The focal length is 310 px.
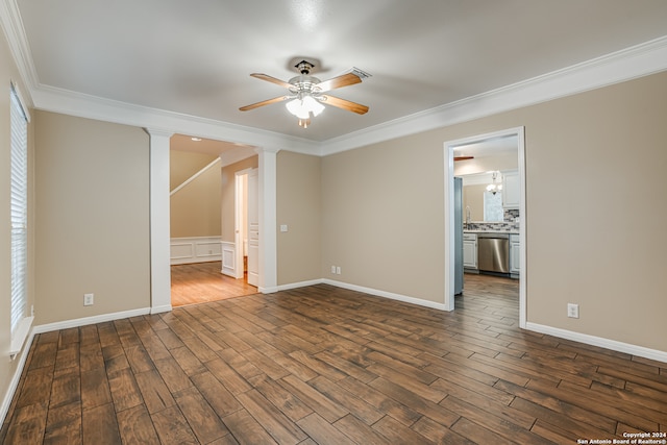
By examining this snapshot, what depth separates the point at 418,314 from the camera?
399cm

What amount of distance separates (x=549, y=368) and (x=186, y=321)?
12.5 ft

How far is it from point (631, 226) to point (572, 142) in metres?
0.94

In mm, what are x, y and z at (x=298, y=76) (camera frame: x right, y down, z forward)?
(-327, -1366, 2881)

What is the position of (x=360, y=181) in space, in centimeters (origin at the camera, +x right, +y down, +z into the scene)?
(45, -70, 526)

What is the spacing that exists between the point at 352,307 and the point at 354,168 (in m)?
2.38

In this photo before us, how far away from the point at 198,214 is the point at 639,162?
9342mm

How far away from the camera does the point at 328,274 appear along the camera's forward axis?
588cm

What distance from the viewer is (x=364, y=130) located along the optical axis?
5.05 m

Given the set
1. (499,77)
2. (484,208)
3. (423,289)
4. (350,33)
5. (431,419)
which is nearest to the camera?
(431,419)

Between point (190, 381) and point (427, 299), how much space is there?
3110mm

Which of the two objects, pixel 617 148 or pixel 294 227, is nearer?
pixel 617 148

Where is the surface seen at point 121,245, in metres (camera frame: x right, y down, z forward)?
(-2.66, 0.29, 3.86)

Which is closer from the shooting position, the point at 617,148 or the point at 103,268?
the point at 617,148

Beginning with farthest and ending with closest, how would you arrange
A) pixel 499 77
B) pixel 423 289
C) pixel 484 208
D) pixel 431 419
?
pixel 484 208 > pixel 423 289 > pixel 499 77 > pixel 431 419

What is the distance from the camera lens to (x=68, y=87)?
131 inches

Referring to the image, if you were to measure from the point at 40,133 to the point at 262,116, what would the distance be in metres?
2.47

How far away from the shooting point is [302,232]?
18.8ft

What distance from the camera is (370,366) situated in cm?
260

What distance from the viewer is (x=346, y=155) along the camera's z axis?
5496 millimetres

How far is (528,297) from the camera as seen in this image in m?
3.38

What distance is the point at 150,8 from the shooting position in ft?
6.91
